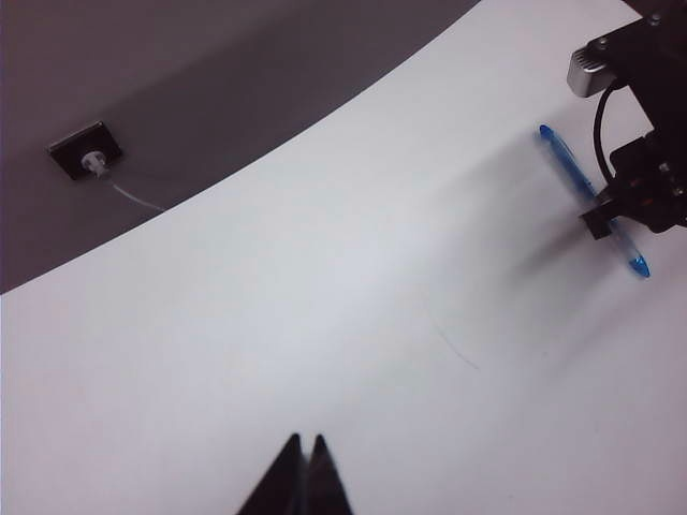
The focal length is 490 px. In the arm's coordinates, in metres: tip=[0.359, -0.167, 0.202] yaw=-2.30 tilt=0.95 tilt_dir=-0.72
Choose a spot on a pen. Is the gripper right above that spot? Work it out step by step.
Pen: pixel (567, 170)
Spot straight below the gripper: (336, 481)
Gap right in the image ~ 0.190 m
Gap up in the image ~ 0.251 m
Image right, in the arm's axes = (cos(yaw), sin(yaw)) = (cos(-2.30), sin(-2.30)) = (-0.666, -0.746)
Image up, in the arm's axes = (-sin(yaw), cos(yaw)) = (0.746, -0.666)
Move = gap right * image right + gap up * image up = 0.190 * (-0.666, -0.746) + 0.251 * (0.746, -0.666) = (0.061, -0.309) m
Goal = tip + move = (0.359, -0.167) + (0.061, -0.309) = (0.420, -0.476) m
Length of the move = sqrt(0.061**2 + (-0.309)**2) = 0.315 m
Lined up (within 0.02 m)? 0.315 >= 0.02, so no
